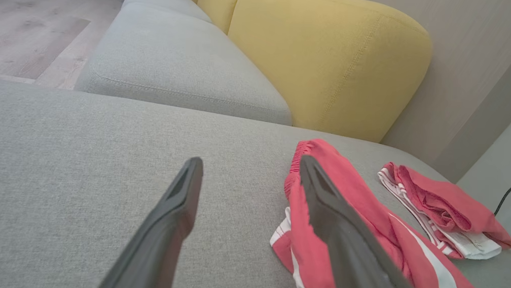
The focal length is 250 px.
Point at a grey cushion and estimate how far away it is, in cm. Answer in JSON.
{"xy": [54, 162], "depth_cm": 23.9}
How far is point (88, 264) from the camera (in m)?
0.177
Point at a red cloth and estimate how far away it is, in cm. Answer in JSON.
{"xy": [458, 213], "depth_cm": 32.9}
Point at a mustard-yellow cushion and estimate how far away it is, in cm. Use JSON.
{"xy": [338, 48], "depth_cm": 67.2}
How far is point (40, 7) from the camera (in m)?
1.834
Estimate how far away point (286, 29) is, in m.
0.916
